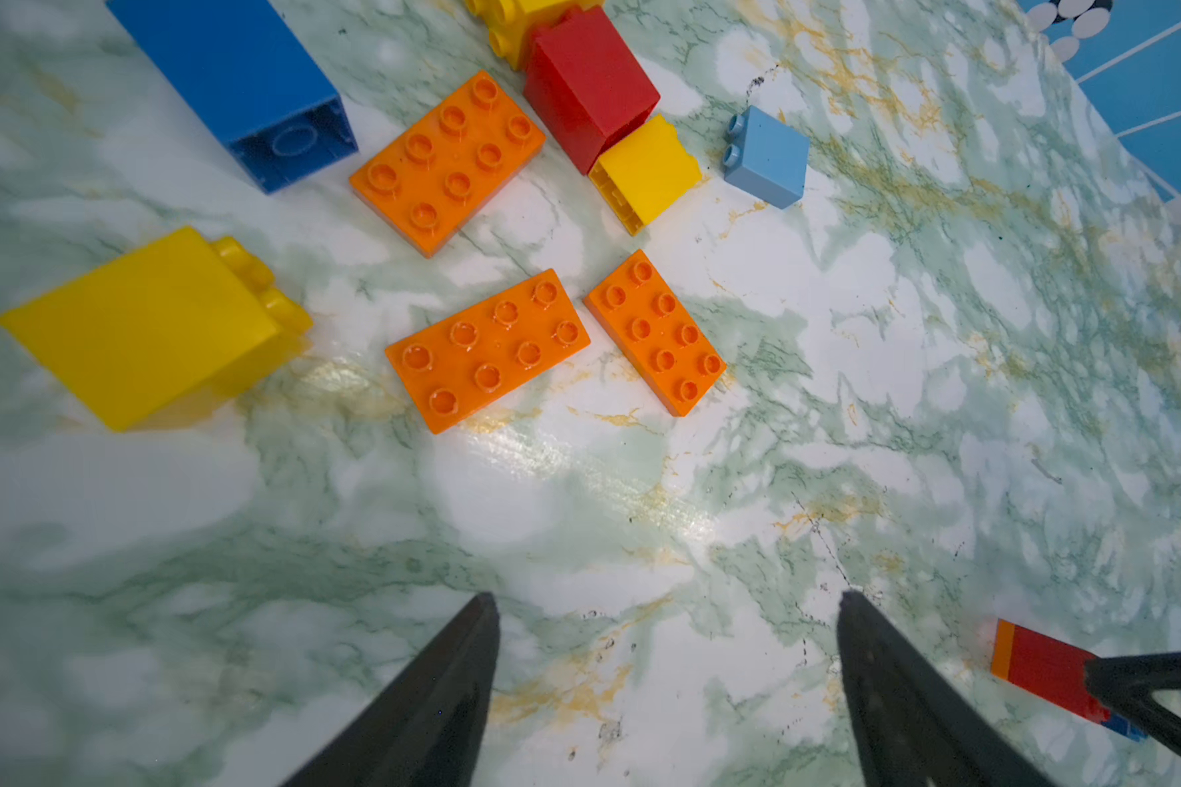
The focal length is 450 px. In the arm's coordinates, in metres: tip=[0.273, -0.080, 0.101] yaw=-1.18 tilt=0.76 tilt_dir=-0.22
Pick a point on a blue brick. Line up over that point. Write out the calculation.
Blue brick: pixel (214, 36)
Where the gripper would land: (549, 530)
Gap right in the image: about -0.101 m
Gap up in the image: about 0.135 m
Image right, in the arm's axes = (cos(yaw), sin(yaw)) = (cos(-1.18), sin(-1.18)) = (0.381, -0.925)
Image up, in the arm's axes = (-sin(yaw), cos(yaw)) = (0.925, 0.381)
Move = gap right * image right + gap up * image up = -0.101 * (0.381, -0.925) + 0.135 * (0.925, 0.381) = (0.086, 0.145) m
Goal = tip + move = (0.273, -0.080) + (0.086, 0.145) = (0.359, 0.065) m
Length of the move = sqrt(0.086^2 + 0.145^2) = 0.169 m
Lined up already (within 0.02 m)? 0.169 >= 0.02, so no
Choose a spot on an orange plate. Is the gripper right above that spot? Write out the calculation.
Orange plate: pixel (435, 175)
Where the gripper would land: (549, 530)
Gap right in the image: about -0.047 m
Gap up in the image: about 0.122 m
Image right, in the arm's axes = (cos(yaw), sin(yaw)) = (cos(-1.18), sin(-1.18)) = (0.381, -0.925)
Image up, in the arm's axes = (-sin(yaw), cos(yaw)) = (0.925, 0.381)
Move = gap right * image right + gap up * image up = -0.047 * (0.381, -0.925) + 0.122 * (0.925, 0.381) = (0.095, 0.090) m
Goal = tip + move = (0.273, -0.080) + (0.095, 0.090) = (0.368, 0.010) m
Length of the move = sqrt(0.095^2 + 0.090^2) = 0.131 m
Lined up (within 0.02 m)? 0.131 >= 0.02, so no
